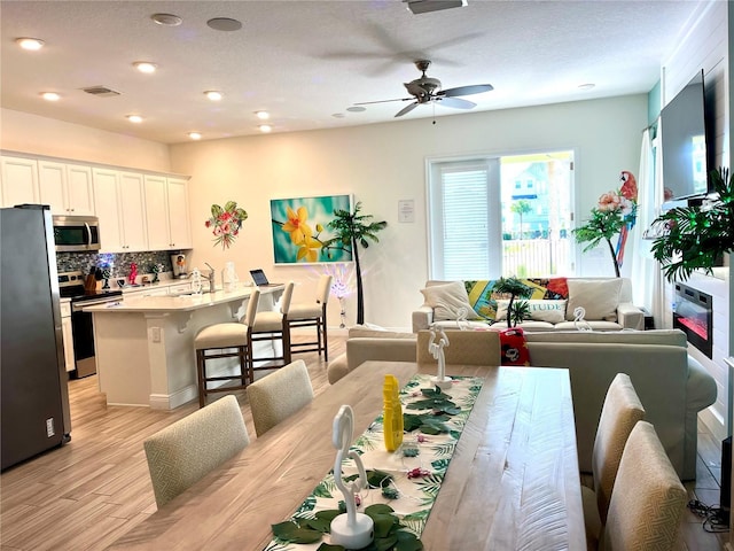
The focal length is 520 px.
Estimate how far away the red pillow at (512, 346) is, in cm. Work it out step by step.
Edge pixels: (514, 327), (514, 366)
Actual span ≈ 21.5 cm
Apparent span = 366 − 327 = 39 px
Depth = focal length × actual span / apparent span = 520 × 21.5 / 39 = 286.7 cm
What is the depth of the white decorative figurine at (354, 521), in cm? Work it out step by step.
Edge pixels: (349, 405), (348, 549)
Actual span ≈ 30.8 cm
Apparent span = √((349 − 348)² + (549 − 405)²) = 144 px
Depth = focal length × actual span / apparent span = 520 × 30.8 / 144 = 111.2 cm
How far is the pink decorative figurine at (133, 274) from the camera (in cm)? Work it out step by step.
Edge pixels: (135, 262), (130, 285)
Actual span ≈ 31.2 cm
Apparent span = √((135 − 130)² + (285 − 262)²) = 24 px
Depth = focal length × actual span / apparent span = 520 × 31.2 / 24 = 676.0 cm
